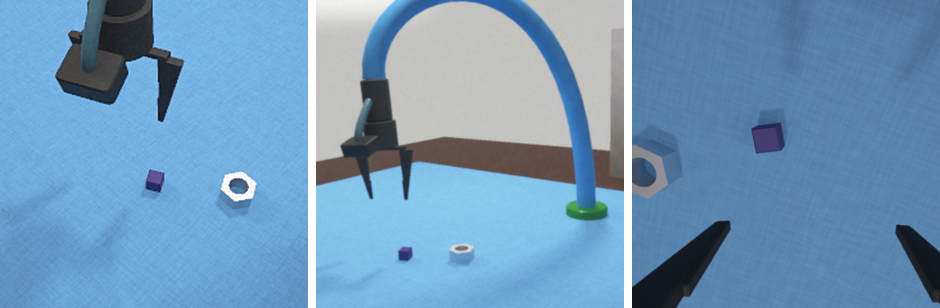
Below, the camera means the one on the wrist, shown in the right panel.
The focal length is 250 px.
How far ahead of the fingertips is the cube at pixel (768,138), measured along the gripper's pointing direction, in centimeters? 8
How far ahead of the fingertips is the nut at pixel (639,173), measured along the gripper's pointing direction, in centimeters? 10
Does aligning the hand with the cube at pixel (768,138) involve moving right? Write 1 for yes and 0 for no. 0
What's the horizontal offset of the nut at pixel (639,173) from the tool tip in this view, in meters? 0.14 to the left
